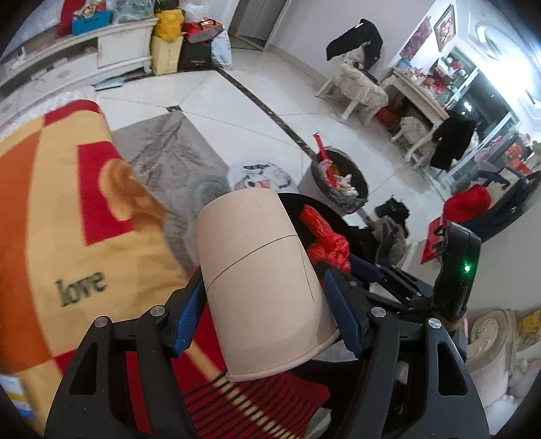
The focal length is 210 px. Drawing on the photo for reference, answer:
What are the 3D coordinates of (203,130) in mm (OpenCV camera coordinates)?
(-363, -514, 1057)

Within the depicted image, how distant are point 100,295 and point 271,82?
7.095 ft

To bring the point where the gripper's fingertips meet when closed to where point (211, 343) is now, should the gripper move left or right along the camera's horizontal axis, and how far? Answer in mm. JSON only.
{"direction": "left", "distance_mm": 48}

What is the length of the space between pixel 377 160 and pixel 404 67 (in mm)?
1399

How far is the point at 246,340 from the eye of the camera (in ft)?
0.256

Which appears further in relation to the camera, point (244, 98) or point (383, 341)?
point (244, 98)

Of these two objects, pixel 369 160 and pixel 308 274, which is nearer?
pixel 308 274

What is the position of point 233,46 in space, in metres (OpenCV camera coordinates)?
(-0.493, -2.473, 2.139)

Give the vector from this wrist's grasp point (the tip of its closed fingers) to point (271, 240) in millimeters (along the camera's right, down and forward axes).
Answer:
(2, -26, -31)

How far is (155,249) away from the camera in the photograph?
0.177m

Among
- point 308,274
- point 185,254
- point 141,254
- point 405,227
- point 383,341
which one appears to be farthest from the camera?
point 405,227

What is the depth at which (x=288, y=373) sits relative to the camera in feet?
0.557

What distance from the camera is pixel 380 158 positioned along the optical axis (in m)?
1.720

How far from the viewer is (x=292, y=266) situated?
96 millimetres

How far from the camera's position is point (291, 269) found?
0.311 ft

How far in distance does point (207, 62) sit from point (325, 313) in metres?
2.005

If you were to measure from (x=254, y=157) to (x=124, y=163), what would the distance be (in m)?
0.913

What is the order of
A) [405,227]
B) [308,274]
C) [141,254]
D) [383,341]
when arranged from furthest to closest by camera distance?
[405,227], [141,254], [308,274], [383,341]

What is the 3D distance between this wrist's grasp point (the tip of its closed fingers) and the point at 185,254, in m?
0.642

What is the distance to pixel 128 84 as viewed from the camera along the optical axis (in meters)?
1.070

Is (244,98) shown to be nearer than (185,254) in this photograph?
No

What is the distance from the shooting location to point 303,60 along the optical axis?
2.186m

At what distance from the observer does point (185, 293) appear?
0.288 feet

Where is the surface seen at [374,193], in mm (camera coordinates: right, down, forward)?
(769, -200, 1350)

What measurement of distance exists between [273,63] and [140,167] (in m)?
2.355

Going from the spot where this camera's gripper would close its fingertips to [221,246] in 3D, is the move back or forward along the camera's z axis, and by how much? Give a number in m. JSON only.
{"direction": "back", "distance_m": 0.031}

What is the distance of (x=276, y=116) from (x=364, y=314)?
60.74 inches
